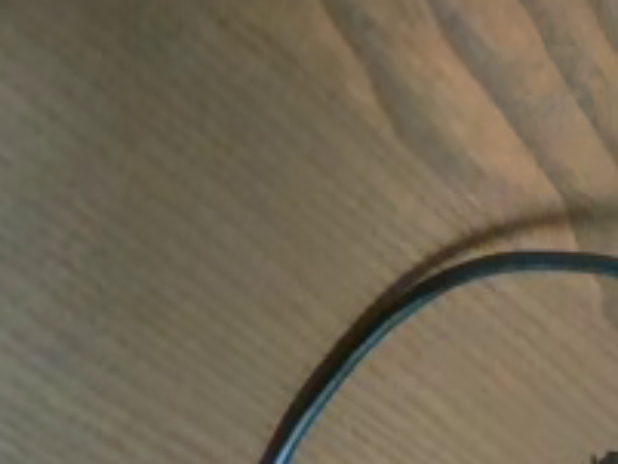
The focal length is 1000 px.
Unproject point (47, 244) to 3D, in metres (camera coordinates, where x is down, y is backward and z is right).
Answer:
(0.003, -0.194, -0.052)

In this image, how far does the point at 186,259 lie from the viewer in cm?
20.9

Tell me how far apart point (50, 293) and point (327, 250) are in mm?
62

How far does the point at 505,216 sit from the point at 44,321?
0.109 meters

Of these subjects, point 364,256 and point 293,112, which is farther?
point 364,256

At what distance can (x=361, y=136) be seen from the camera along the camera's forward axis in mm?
216

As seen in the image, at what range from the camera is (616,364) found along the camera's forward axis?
28.1 cm

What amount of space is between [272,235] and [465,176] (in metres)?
0.047

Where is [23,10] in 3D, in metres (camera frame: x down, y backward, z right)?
(-0.040, -0.172, -0.051)

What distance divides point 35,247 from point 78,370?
0.031m

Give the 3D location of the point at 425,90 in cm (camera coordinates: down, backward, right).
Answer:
(-3.0, -21.8, 2.4)

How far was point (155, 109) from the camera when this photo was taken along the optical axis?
0.630 ft

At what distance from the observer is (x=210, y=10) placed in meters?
0.188

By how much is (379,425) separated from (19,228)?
107mm

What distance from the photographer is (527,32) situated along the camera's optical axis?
0.223 meters

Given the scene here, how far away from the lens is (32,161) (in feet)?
0.606

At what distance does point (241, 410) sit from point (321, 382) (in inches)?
0.79

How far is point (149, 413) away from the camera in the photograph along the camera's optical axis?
0.222 m

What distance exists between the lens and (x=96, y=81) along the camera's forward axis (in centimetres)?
18.4
